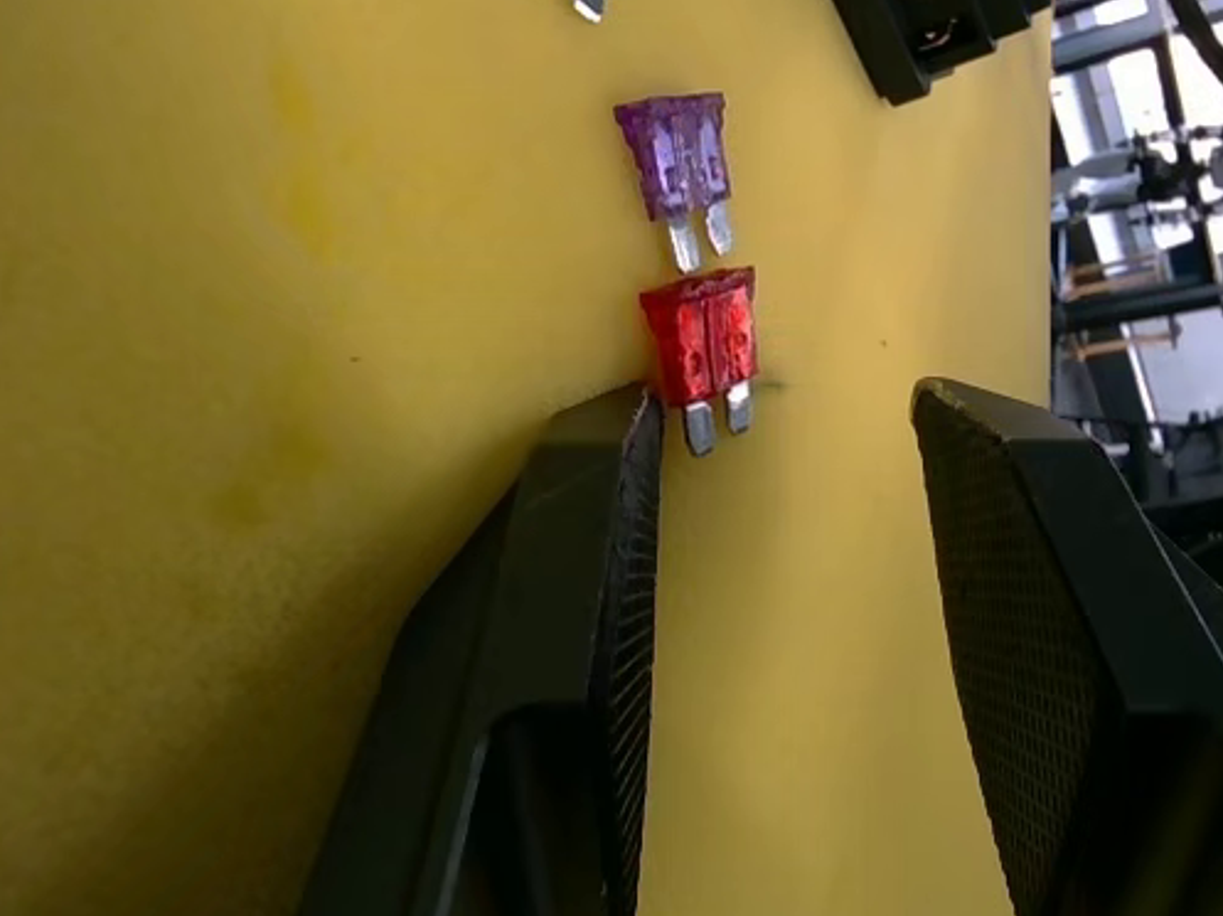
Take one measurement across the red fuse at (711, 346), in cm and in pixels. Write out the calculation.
Real span ≈ 1.8 cm
Edges: (695, 279), (732, 432)
Span in the image = sqrt((732 - 695)^2 + (432 - 279)^2) = 157 px
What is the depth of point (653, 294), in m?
0.100
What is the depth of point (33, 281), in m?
0.052
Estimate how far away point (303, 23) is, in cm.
7.0
